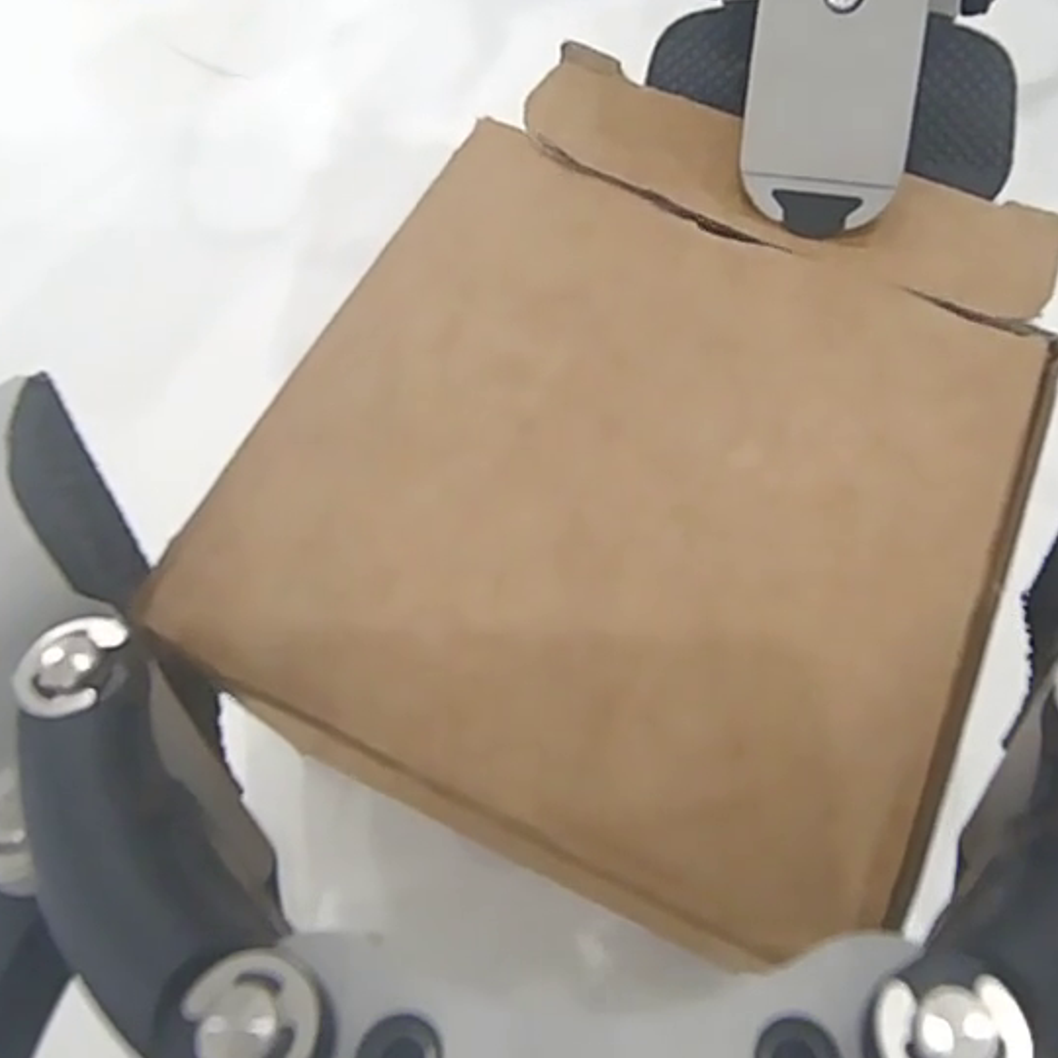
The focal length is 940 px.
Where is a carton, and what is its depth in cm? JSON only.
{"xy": [609, 505], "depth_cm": 11.0}
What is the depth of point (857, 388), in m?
0.119
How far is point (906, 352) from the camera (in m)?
0.121
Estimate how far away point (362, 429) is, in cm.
11.0
